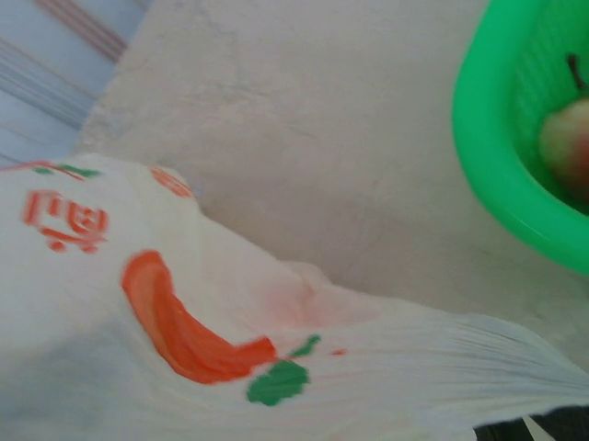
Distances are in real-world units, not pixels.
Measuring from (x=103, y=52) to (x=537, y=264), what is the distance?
0.548m

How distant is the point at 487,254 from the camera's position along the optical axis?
202 mm

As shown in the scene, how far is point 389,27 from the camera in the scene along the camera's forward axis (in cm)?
27.5

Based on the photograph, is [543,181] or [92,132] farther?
[92,132]

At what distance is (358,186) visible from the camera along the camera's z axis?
0.249 meters

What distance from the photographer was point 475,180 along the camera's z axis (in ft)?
0.416

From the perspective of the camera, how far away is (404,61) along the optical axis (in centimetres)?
26.1

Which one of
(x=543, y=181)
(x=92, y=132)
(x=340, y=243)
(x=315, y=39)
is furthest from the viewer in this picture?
(x=92, y=132)

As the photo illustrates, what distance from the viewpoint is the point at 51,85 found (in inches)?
17.90

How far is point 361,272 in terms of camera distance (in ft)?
0.757

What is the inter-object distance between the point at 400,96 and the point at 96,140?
1.101 feet

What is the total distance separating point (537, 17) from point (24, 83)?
0.518m

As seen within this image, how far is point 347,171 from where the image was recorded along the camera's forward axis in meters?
0.256

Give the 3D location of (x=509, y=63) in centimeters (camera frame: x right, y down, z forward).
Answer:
(8.2, -5.8, 13.5)

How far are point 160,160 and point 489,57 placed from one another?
29.3cm

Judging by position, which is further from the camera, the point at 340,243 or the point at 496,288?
the point at 340,243

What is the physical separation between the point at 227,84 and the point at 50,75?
275 millimetres

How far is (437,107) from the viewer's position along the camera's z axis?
0.787 feet

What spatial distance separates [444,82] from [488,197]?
150 mm

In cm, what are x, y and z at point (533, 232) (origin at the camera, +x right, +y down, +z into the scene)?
(7.6, 0.5, 11.3)

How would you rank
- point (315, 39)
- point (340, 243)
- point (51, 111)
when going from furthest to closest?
point (51, 111) → point (315, 39) → point (340, 243)

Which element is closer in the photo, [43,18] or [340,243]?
[340,243]

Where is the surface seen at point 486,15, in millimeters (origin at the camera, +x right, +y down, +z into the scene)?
(75, -79, 140)
